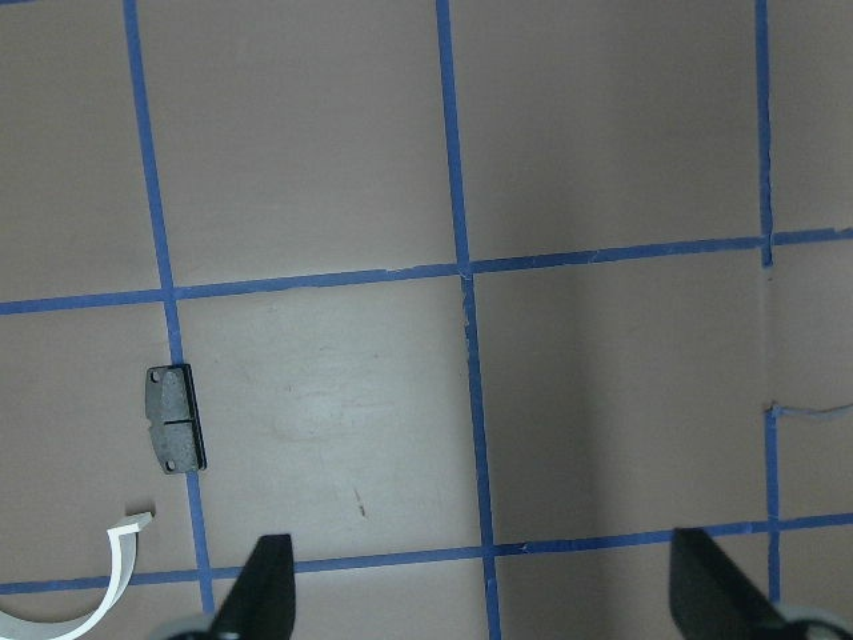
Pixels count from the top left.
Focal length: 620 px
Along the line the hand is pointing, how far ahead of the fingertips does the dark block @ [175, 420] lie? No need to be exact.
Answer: 34 cm
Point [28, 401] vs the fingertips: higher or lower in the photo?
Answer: Higher
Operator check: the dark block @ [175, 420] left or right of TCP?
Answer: Left
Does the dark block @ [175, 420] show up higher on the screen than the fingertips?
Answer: Yes
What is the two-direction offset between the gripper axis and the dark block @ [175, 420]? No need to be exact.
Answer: Left by 22 cm, down by 6 cm
